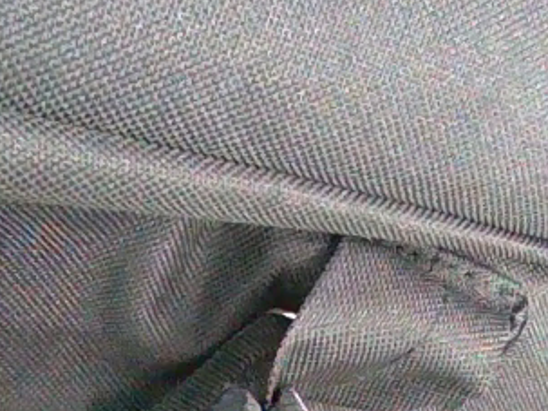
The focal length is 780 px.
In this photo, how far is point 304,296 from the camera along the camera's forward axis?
155 millimetres

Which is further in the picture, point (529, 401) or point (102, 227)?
point (529, 401)

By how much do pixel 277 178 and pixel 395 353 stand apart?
0.055 m

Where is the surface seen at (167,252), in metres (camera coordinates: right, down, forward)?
(-0.020, 0.009, 0.145)

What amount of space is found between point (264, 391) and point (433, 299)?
43 millimetres

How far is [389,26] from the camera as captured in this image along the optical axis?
0.135 metres

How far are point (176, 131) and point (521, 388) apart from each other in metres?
0.122

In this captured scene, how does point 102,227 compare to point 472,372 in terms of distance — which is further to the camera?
point 472,372

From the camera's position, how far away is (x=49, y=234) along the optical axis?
0.136 meters

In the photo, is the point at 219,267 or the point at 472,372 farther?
the point at 472,372

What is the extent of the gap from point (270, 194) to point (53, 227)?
3.8cm

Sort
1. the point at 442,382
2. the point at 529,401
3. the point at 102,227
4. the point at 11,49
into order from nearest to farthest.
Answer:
the point at 11,49 → the point at 102,227 → the point at 442,382 → the point at 529,401

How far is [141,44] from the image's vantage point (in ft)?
0.376

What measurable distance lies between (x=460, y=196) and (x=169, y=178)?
0.056 m

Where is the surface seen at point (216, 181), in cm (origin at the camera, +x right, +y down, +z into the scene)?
(-0.9, -0.3, 12.5)

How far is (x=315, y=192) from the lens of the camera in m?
0.134

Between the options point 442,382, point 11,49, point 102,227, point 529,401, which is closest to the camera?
point 11,49

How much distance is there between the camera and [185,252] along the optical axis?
5.75 inches

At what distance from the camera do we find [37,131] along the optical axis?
11.3 centimetres

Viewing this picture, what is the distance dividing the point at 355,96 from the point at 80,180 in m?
0.047

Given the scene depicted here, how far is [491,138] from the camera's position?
0.483 ft

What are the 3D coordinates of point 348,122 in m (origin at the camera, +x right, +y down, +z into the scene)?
(0.012, -0.013, 0.133)

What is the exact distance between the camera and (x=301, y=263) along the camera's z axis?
0.155 meters
